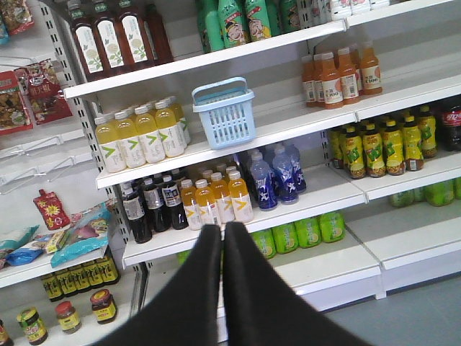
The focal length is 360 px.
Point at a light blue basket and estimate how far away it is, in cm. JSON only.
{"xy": [225, 111], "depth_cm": 109.6}
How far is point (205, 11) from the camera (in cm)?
114.5
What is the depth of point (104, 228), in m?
1.283
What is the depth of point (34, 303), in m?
1.557
